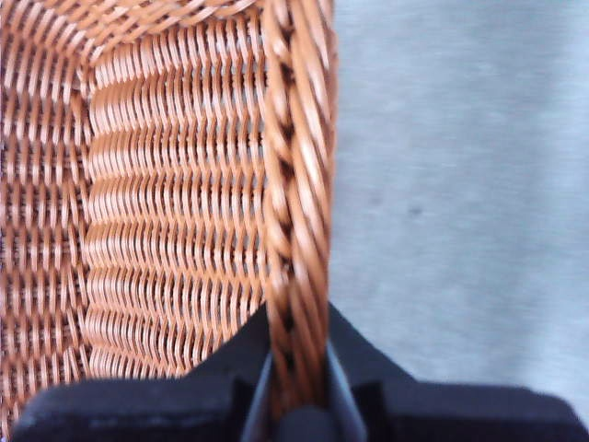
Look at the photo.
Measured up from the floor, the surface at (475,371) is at 0 centimeters.
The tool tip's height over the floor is 12 centimeters.
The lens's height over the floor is 25 centimeters.
